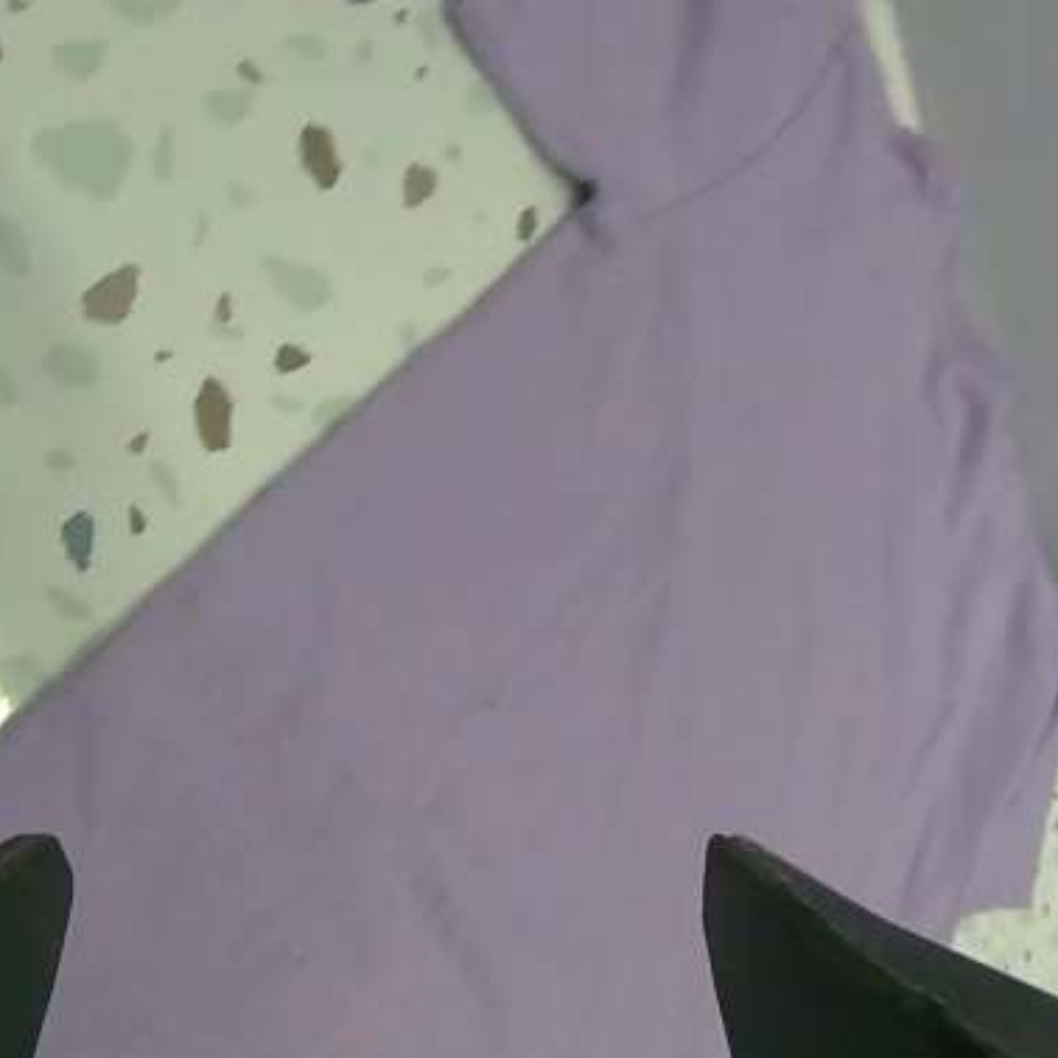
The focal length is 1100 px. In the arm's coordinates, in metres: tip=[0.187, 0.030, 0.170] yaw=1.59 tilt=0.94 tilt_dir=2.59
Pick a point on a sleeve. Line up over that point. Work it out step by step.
Sleeve: pixel (650, 99)
Going straight down, the gripper lands at: (2, 722)
Gap right in the image ≈ 0.257 m
Gap up in the image ≈ 0.230 m
Image right, in the arm's axes = (cos(yaw), sin(yaw)) = (cos(1.59), sin(1.59)) = (-0.019, 1.000)
Image up, in the arm's axes = (-sin(yaw), cos(yaw)) = (-1.000, -0.019)
Move = gap right × image right + gap up × image up = 0.257 × (-0.019, 1.000) + 0.230 × (-1.000, -0.019) = (-0.235, 0.253) m
Goal = tip + move = (0.187, 0.030) + (-0.235, 0.253) = (-0.048, 0.283) m
Distance to move = √((-0.235)² + 0.253²) = 0.345 m
Lined up before moving (within 0.02 m)? 0.345 ≥ 0.02, so no
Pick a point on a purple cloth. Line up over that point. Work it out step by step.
Purple cloth: pixel (667, 566)
Going straight down, the gripper lands at: (2, 722)
Gap right in the image ≈ 0.270 m
Gap up in the image ≈ 0.045 m
Image right, in the arm's axes = (cos(yaw), sin(yaw)) = (cos(1.59), sin(1.59)) = (-0.019, 1.000)
Image up, in the arm's axes = (-sin(yaw), cos(yaw)) = (-1.000, -0.019)
Move = gap right × image right + gap up × image up = 0.270 × (-0.019, 1.000) + 0.045 × (-1.000, -0.019) = (-0.050, 0.269) m
Goal = tip + move = (0.187, 0.030) + (-0.050, 0.269) = (0.137, 0.299) m
Distance to move = √((-0.050)² + 0.269²) = 0.274 m
Lined up before moving (within 0.02 m)? 0.274 ≥ 0.02, so no
